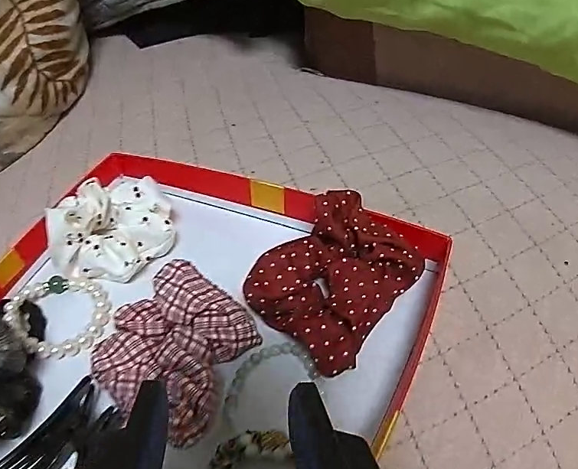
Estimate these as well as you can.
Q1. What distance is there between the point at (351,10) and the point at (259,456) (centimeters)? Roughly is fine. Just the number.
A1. 36

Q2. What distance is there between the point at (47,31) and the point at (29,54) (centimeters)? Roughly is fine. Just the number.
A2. 4

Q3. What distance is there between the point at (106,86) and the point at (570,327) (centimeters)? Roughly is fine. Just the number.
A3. 52

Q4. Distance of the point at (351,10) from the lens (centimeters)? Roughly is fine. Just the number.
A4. 39

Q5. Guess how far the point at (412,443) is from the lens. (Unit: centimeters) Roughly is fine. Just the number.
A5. 21

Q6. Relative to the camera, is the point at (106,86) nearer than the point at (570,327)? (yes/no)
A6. no

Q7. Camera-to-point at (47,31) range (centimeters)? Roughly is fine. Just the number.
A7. 42

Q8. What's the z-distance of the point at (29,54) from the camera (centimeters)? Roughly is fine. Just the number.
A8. 41

